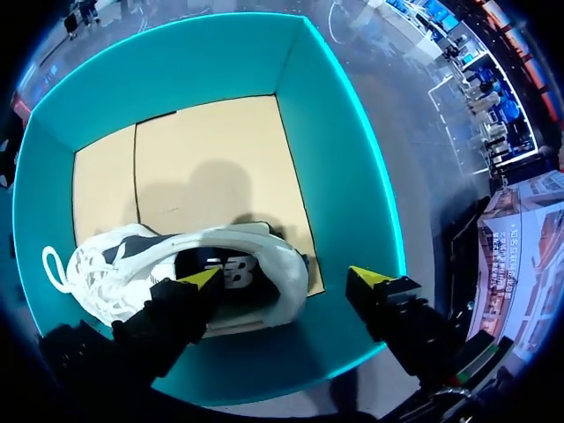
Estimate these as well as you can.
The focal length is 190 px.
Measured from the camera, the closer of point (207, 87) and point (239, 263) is point (239, 263).
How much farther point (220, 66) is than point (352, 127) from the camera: 4.4 centimeters.
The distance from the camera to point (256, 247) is 10.7 centimeters.
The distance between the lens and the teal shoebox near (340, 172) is 14.5 centimeters.
